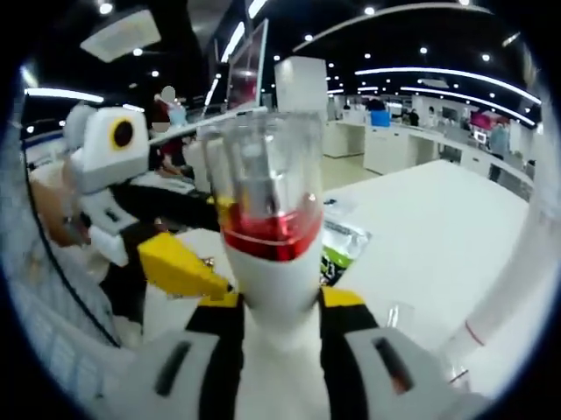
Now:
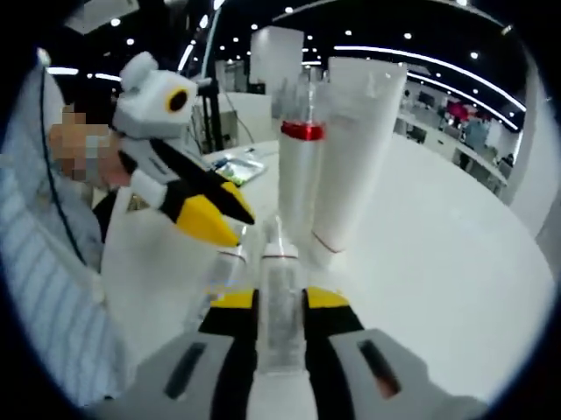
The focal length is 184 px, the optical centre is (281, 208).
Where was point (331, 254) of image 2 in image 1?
[478, 347]
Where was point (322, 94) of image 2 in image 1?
moved
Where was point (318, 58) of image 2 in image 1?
[340, 85]
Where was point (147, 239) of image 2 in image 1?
hidden
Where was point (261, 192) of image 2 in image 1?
[376, 273]
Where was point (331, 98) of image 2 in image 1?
moved
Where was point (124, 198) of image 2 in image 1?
hidden
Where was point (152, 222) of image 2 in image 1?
hidden
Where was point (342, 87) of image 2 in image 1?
moved
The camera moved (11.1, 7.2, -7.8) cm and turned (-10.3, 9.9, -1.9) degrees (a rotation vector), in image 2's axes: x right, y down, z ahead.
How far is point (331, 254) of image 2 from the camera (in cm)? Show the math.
Same point in image 1: (478, 347)
Lens distortion: too large to triangulate
Depth by eye ≈ 16.6 cm
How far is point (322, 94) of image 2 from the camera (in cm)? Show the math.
Same point in image 1: it moved, so can't triangulate
Depth by eye ≈ 11.6 cm
